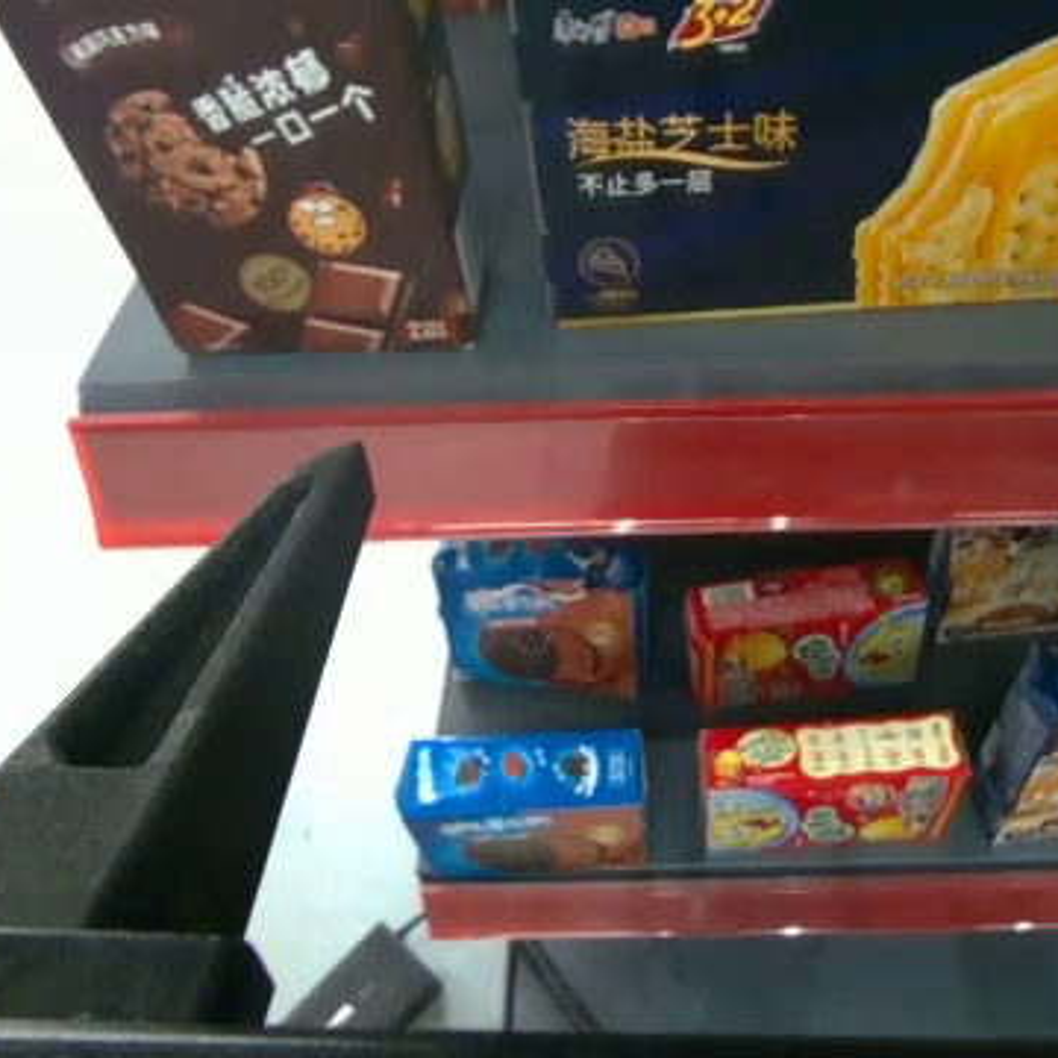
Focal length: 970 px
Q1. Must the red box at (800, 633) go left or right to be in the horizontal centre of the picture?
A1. left

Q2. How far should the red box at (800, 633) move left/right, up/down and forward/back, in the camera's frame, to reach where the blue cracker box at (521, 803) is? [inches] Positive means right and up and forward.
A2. [-6.3, -3.3, -3.2]

